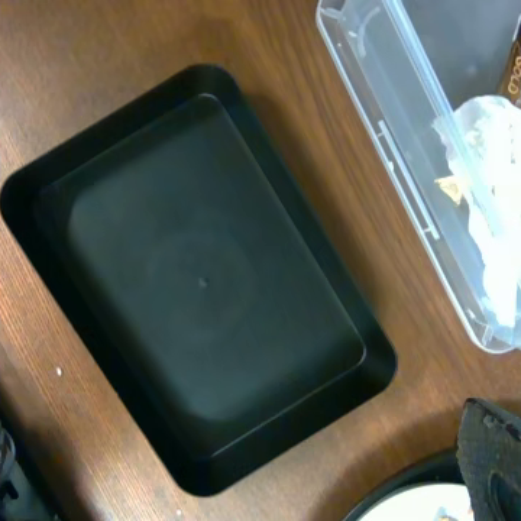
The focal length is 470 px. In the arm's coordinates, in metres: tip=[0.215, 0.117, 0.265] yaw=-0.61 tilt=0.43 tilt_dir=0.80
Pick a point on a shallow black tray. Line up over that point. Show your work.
Shallow black tray: pixel (161, 219)
Spot straight below the gripper: (207, 293)
Error right in the picture: about -0.036 m
Error up in the picture: about 0.057 m
Picture right, in the arm's axes = (cos(yaw), sin(yaw)) = (cos(-0.61), sin(-0.61)) = (0.820, -0.573)
Picture up, in the arm's axes = (-sin(yaw), cos(yaw)) = (0.573, 0.820)
Move = error right * picture right + error up * picture up = -0.036 * (0.820, -0.573) + 0.057 * (0.573, 0.820) = (0.003, 0.067) m
Goal = tip + move = (0.215, 0.117) + (0.003, 0.067) = (0.218, 0.184) m
Length of the move = sqrt(0.003^2 + 0.067^2) = 0.067 m
Lined up before moving (within 0.02 m)? 0.067 >= 0.02, so no
